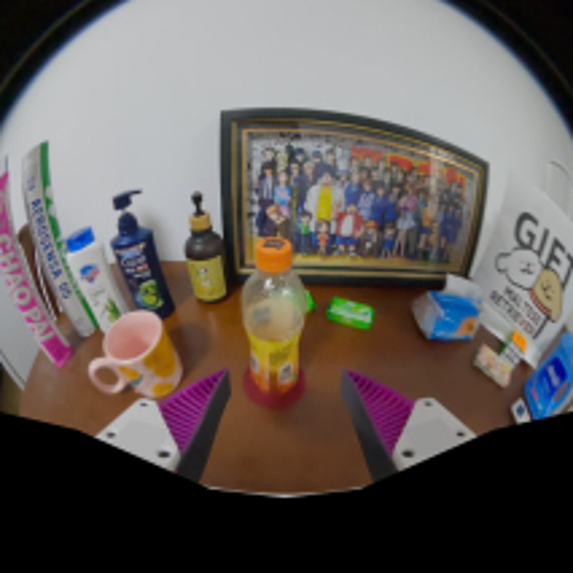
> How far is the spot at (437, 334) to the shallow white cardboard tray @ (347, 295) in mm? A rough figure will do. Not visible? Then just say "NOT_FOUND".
NOT_FOUND
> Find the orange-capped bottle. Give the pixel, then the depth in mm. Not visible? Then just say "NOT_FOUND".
(273, 324), 209 mm
